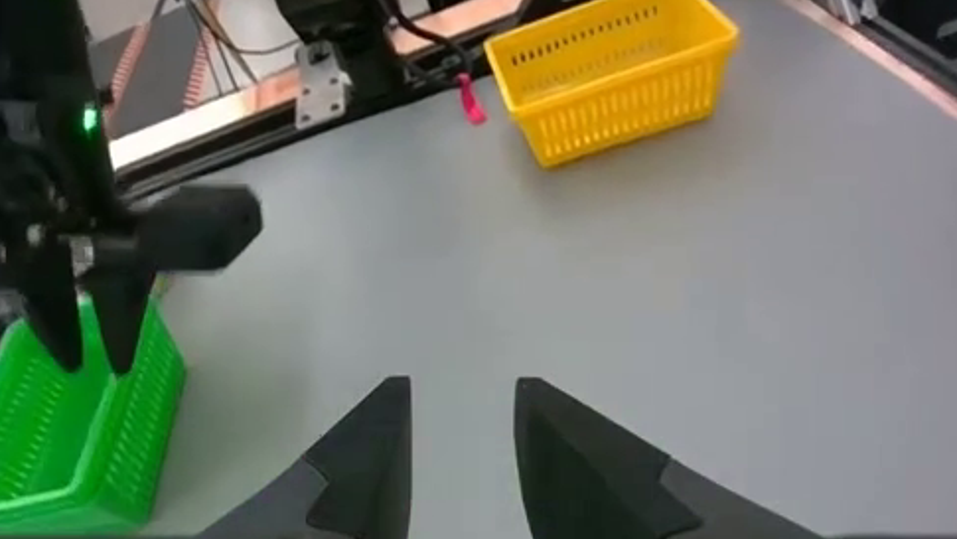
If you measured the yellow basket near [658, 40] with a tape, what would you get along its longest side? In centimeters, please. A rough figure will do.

Approximately 18 centimeters.

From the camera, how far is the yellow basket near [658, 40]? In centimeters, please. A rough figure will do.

Approximately 52 centimeters.

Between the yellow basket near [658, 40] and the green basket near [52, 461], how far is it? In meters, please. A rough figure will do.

Approximately 0.56 meters.

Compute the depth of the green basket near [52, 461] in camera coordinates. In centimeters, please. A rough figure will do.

Approximately 44 centimeters.

